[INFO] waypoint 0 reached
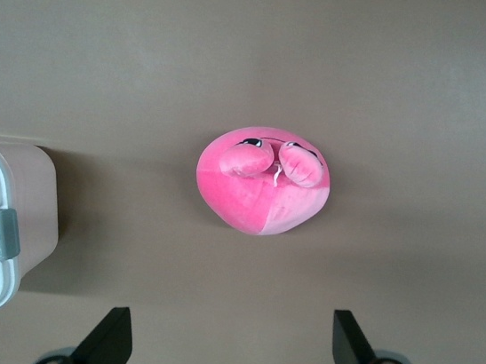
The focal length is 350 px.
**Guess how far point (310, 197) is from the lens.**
42.3 cm

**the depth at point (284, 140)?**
43.5 cm

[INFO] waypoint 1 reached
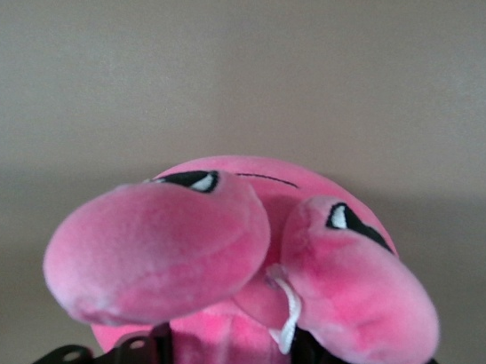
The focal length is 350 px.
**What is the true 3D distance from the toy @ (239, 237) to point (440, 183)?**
19.8 cm

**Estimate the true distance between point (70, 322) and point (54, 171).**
12.3 cm

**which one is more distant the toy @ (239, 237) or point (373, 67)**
point (373, 67)

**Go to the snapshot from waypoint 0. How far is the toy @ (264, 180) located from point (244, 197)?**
3.5 cm

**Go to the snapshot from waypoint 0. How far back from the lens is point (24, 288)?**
62.1 cm

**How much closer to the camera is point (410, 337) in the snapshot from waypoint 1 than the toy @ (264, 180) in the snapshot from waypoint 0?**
31.2 cm

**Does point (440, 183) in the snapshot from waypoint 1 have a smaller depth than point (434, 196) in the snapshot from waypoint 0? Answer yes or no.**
yes

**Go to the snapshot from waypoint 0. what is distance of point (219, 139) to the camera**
47.7 cm

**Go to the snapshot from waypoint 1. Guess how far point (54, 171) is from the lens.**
26.4 cm

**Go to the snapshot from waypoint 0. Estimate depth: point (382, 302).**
57.1 cm

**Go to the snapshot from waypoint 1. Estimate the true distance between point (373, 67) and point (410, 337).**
19.3 cm

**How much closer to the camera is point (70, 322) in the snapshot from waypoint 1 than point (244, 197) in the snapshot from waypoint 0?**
13.8 cm

